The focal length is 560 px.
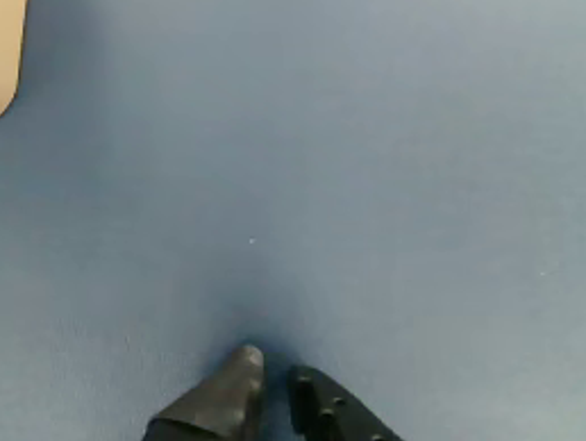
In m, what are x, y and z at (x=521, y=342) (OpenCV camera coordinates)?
(0.059, 0.032, 0.169)

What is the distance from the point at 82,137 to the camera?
6.50 inches

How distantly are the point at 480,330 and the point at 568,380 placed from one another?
0.080ft

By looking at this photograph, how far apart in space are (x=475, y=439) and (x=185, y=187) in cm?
10.2

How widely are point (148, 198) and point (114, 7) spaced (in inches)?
2.59

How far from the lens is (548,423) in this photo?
0.167 meters

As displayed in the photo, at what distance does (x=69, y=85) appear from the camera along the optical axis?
16.7 centimetres

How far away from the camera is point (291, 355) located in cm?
16.4

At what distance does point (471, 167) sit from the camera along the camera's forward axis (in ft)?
0.572

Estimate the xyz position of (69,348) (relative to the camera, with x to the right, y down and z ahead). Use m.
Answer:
(-0.065, 0.038, 0.157)

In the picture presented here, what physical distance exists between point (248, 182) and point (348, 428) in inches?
2.90

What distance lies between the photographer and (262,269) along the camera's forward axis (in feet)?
0.542

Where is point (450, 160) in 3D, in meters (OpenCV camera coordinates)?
(0.044, -0.018, 0.174)

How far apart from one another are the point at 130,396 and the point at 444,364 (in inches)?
3.39

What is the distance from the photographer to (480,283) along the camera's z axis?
0.558 ft

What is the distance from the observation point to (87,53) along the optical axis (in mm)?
169

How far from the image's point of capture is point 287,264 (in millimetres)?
166
